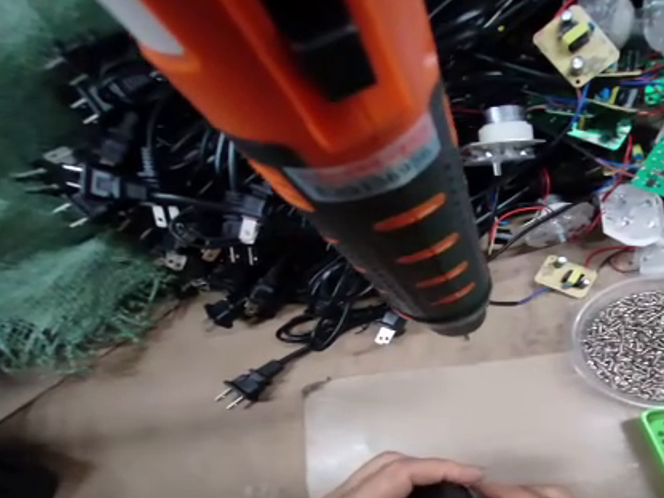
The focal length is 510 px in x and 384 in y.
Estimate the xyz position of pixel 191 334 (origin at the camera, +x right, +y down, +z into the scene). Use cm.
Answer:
(-11.1, 9.2, 45.0)

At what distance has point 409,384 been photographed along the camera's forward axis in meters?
0.35

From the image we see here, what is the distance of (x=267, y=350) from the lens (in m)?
0.41

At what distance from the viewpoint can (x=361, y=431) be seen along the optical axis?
342 mm

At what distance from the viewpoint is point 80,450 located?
0.43 meters

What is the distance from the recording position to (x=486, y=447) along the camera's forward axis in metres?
0.30

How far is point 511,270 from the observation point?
1.229ft

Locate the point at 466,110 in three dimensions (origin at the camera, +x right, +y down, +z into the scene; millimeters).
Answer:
(84, -110, 347)

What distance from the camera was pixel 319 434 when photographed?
354mm

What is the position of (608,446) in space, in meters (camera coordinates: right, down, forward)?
(0.169, 0.159, 0.265)

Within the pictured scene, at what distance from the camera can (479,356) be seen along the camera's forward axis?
344mm

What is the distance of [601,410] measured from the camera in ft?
0.93
